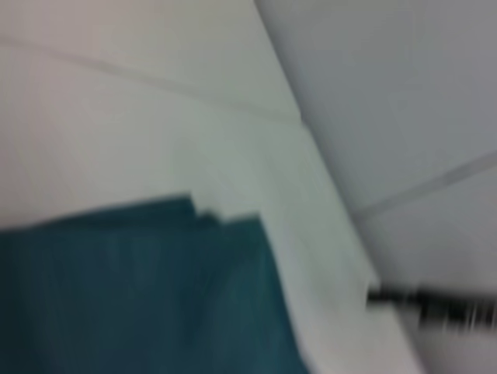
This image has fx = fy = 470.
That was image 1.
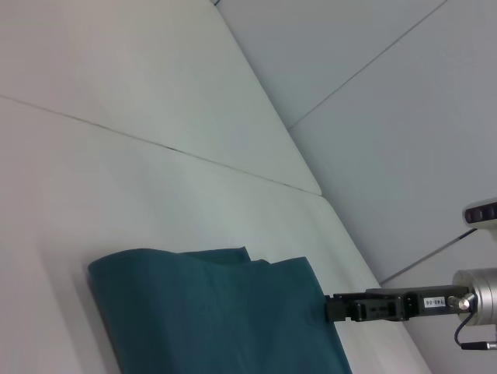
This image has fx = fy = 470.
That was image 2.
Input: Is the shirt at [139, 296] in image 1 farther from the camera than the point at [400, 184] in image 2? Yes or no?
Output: no
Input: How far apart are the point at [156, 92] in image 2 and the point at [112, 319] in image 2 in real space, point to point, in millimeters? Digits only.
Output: 371
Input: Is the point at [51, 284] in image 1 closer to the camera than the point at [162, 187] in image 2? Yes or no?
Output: yes
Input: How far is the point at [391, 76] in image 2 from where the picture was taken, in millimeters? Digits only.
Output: 954
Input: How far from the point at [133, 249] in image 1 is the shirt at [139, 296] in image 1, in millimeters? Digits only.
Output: 39
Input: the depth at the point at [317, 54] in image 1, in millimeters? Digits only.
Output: 878
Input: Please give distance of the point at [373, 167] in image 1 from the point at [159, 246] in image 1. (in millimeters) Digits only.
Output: 544
